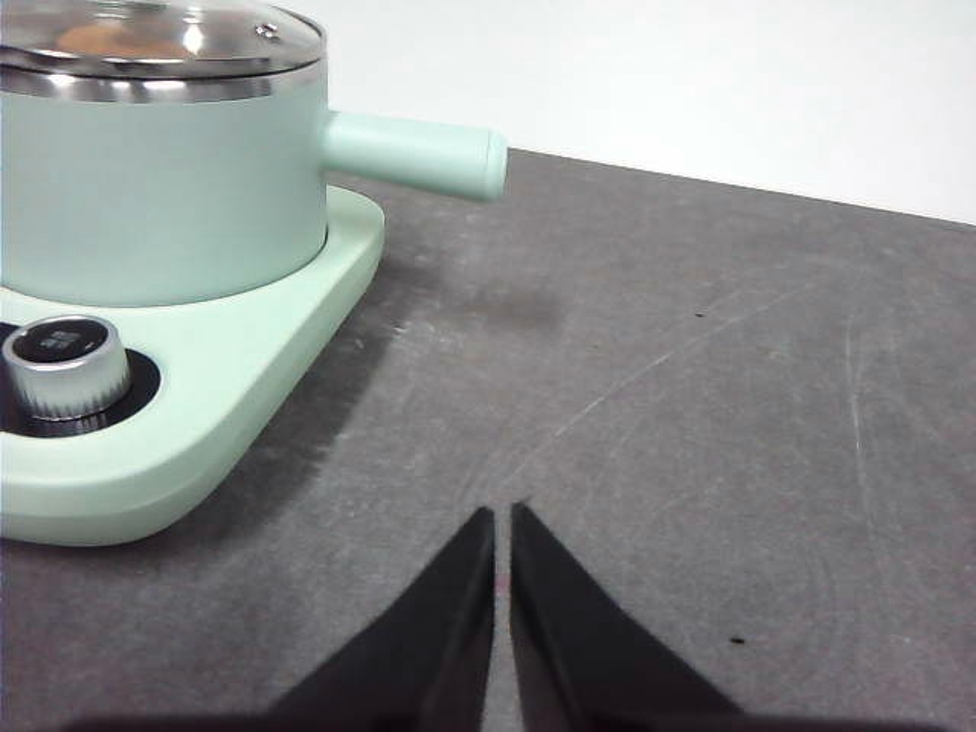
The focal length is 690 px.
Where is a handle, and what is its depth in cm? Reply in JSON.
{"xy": [443, 159], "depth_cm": 30.0}
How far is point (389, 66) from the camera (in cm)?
69.5
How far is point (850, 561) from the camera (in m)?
0.287
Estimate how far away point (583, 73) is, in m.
0.669
